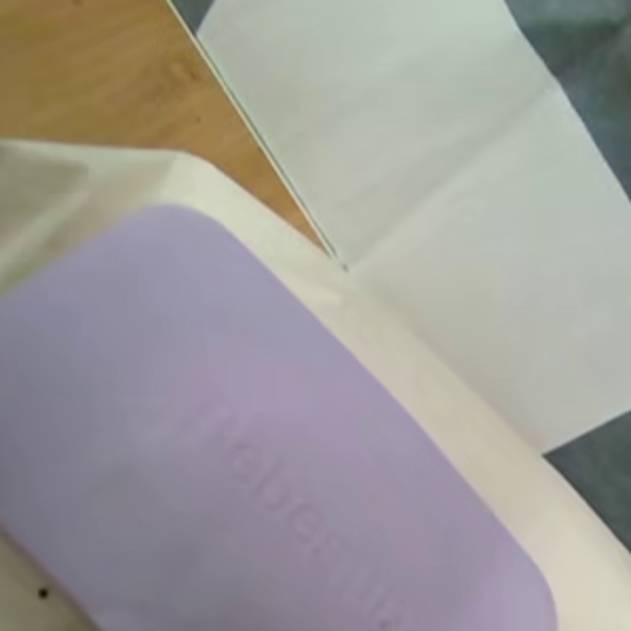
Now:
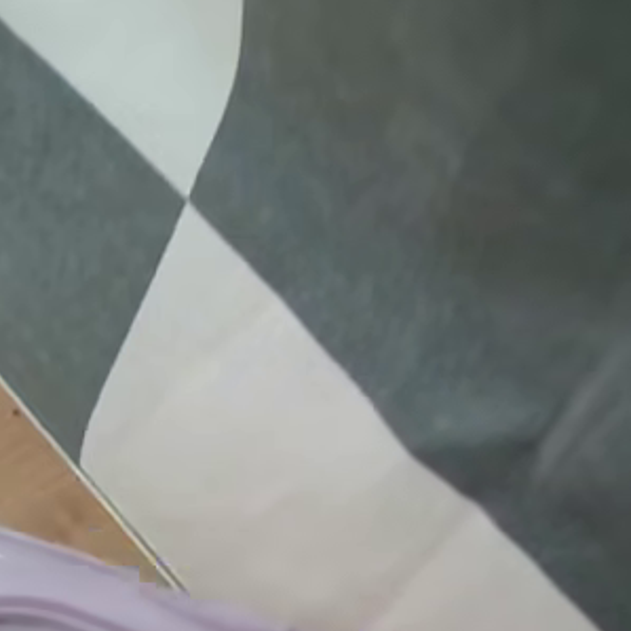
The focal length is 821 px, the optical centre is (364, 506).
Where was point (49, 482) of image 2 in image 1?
[170, 40]
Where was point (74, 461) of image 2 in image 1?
[192, 27]
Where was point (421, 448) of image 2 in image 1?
[529, 25]
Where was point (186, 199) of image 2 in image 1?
out of view
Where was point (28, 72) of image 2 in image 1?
out of view
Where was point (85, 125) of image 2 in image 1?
out of view
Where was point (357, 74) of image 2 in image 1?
out of view
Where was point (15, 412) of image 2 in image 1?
out of view
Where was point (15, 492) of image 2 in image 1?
[142, 40]
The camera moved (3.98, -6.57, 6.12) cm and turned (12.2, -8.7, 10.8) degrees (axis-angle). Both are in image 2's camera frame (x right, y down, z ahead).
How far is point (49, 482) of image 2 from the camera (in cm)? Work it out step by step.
In image 1: (170, 40)
Lens distortion: too large to triangulate
Estimated depth ≈ 19.9 cm
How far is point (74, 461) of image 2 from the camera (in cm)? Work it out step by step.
In image 1: (192, 27)
Lens distortion: small
Without the rotation = (192, 27) rotated by (-12.2, 8.7, -10.8) degrees = (267, 270)
Parallax in x = 267 - 74 = 193 px
Pixels from centre = 267 - 364 = -97 px
Depth = (focal length × move right - pixels from centre × move ahead) / parallax = (821 × 3.98 - (-97) × 6.12) / 193 = (3267.58 - (-593.64)) / 193 = 3861.22 / 193 = 20.0 cm
